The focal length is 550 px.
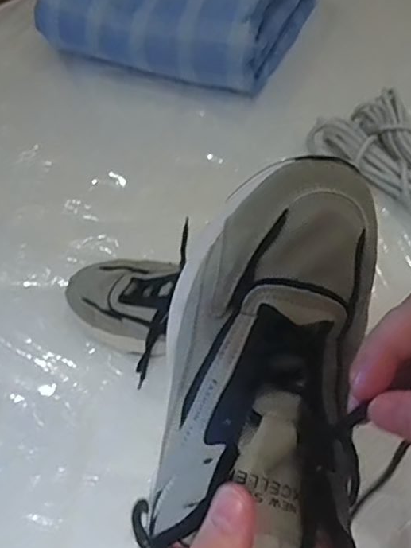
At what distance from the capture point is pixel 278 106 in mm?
798

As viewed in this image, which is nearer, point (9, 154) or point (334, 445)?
point (334, 445)

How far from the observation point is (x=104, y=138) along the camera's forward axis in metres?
0.81

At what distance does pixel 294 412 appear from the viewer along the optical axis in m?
0.26

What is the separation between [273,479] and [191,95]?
700 mm

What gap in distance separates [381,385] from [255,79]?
0.67 meters

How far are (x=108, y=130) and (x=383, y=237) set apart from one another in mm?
430

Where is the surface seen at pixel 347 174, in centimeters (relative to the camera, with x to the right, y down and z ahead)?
(7.2, -5.1, 27.7)

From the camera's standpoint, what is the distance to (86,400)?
59.8 centimetres

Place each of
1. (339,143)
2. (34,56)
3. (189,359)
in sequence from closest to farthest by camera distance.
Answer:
(189,359) → (339,143) → (34,56)

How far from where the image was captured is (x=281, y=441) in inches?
9.87

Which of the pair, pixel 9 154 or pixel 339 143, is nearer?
pixel 339 143

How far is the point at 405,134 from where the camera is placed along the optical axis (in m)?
0.71

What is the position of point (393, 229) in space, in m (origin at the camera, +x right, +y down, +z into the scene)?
(0.236, -0.056, 0.682)

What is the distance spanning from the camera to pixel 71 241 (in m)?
0.70

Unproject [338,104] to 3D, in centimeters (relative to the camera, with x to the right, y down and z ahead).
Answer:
(18.8, -24.0, 76.6)

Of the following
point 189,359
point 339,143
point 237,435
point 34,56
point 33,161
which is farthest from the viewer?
point 34,56

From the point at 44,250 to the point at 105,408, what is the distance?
0.23 m

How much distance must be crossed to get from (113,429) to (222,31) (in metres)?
0.53

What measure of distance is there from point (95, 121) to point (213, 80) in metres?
0.19

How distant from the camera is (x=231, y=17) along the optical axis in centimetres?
73.4

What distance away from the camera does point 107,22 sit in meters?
0.79

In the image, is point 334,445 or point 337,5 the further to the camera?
point 337,5
